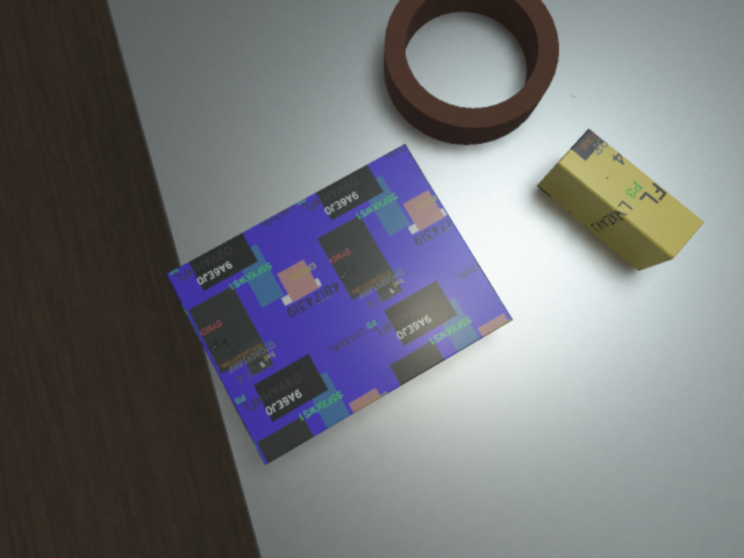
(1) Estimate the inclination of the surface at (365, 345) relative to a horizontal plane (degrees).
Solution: 0
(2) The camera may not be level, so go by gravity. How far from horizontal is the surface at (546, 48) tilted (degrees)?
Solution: 0
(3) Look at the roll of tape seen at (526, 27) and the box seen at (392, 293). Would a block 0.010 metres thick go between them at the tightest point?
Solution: yes
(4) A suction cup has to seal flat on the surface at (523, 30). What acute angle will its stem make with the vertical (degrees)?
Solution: 90
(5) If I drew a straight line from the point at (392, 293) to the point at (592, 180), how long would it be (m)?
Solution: 0.119
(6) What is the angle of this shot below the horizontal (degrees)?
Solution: 81
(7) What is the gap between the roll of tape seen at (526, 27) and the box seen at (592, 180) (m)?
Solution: 0.031
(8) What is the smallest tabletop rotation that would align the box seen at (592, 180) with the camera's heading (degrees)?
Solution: 47
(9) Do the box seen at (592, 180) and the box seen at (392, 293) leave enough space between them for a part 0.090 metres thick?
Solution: no
